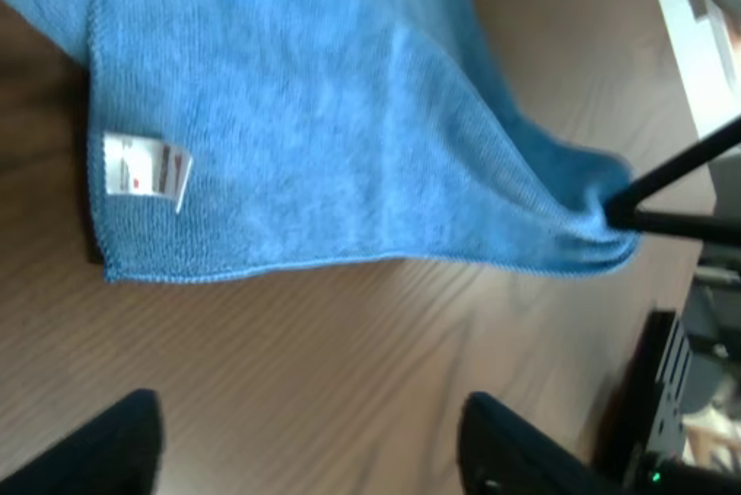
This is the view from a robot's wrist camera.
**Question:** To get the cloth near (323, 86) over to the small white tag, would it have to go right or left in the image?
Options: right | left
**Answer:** left

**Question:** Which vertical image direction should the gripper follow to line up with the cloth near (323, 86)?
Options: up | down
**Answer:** up

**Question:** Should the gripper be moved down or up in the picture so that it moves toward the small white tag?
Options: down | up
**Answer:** up

